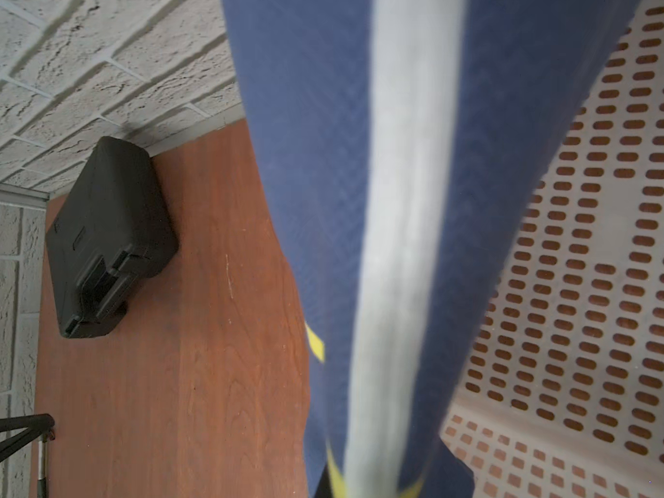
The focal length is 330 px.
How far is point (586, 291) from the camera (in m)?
0.22
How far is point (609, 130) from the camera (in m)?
0.21
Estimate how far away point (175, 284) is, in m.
0.46
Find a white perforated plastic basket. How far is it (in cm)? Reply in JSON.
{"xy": [646, 424], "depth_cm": 19.6}
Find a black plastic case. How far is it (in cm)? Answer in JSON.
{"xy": [113, 244], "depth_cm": 41.7}
